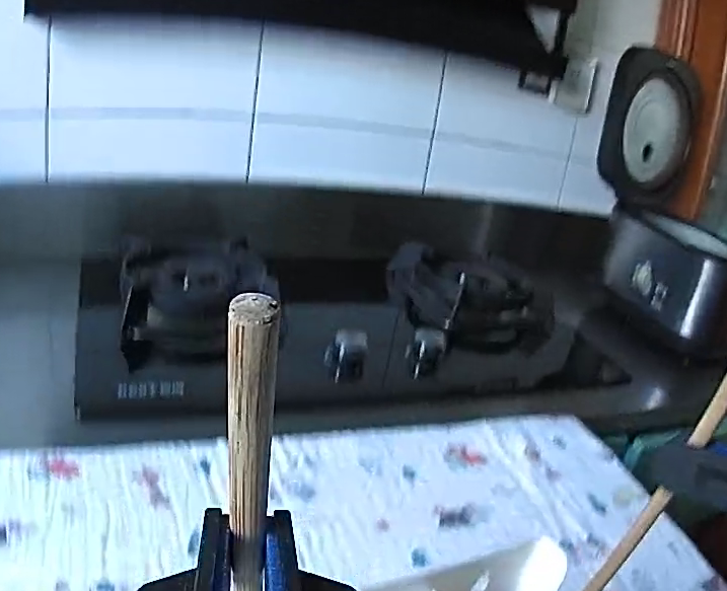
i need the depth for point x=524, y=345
Estimated at 0.902m.

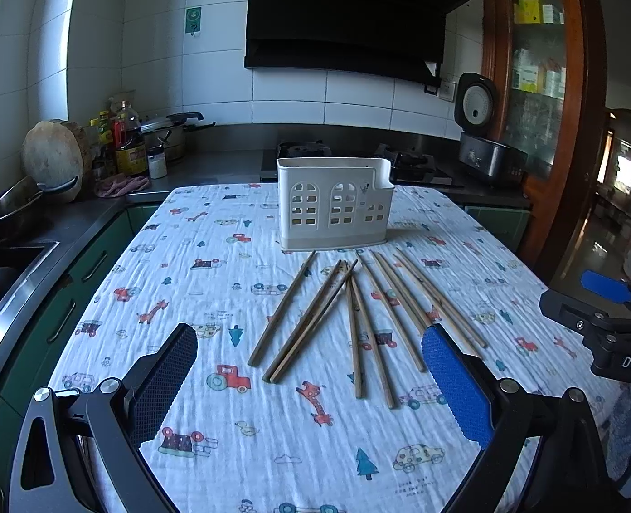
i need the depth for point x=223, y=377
Estimated at 0.259m.

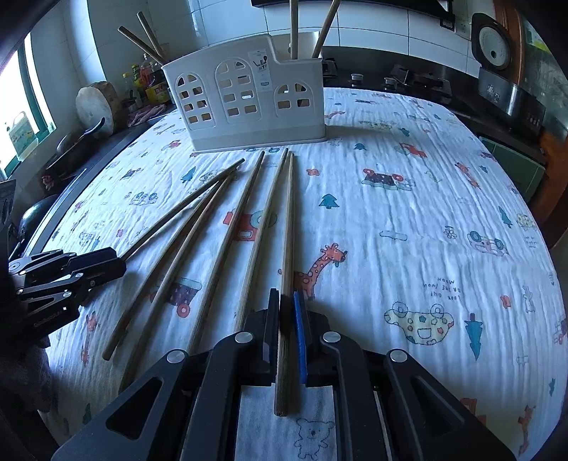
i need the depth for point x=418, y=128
Estimated at 0.269m.

